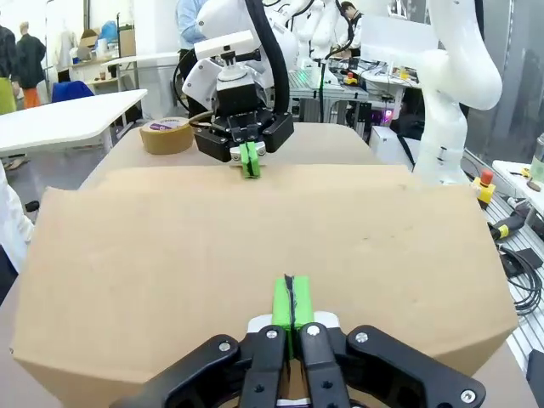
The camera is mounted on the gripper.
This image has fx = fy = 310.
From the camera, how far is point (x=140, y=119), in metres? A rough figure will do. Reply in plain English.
The depth is 3.4 metres.
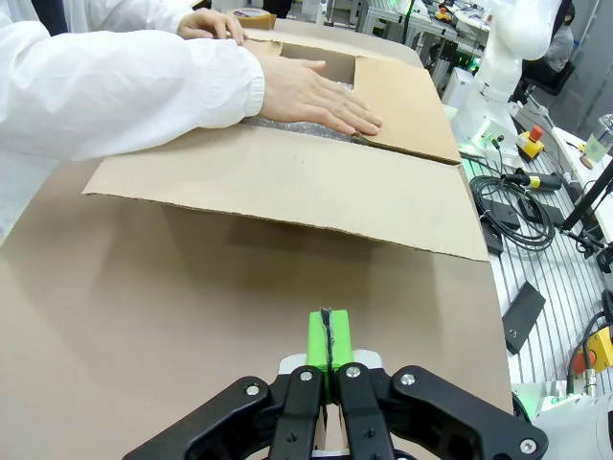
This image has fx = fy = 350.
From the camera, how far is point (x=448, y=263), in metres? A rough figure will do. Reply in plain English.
The depth is 0.4 metres.
